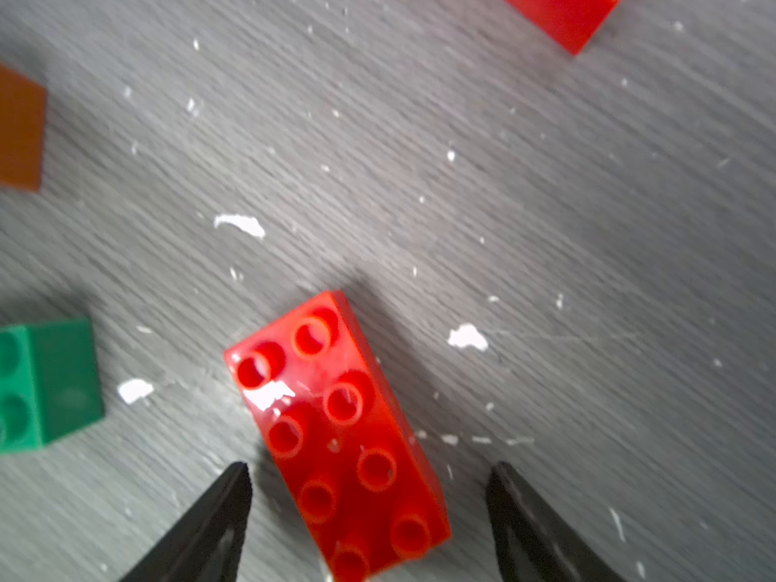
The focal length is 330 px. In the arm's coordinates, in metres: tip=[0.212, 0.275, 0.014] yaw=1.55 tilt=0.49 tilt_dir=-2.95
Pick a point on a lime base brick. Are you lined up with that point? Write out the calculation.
Lime base brick: at (9, 385)
Going straight down, the gripper lands at: (377, 477)
Offset right in the picture ≈ -0.096 m
Offset up in the picture ≈ 0.026 m
Picture right, in the arm's axes = (cos(yaw), sin(yaw)) = (cos(1.55), sin(1.55)) = (0.021, 1.000)
Picture up, in the arm's axes = (-sin(yaw), cos(yaw)) = (-1.000, 0.021)
Move = offset right × picture right + offset up × picture up = -0.096 × (0.021, 1.000) + 0.026 × (-1.000, 0.021) = (-0.028, -0.095) m
Target = tip + move = (0.212, 0.275) + (-0.028, -0.095) = (0.184, 0.180) m
Length of the move = √((-0.028)² + (-0.095)²) = 0.099 m
Lined up (within 0.02 m)? 0.099 ≥ 0.02, so no
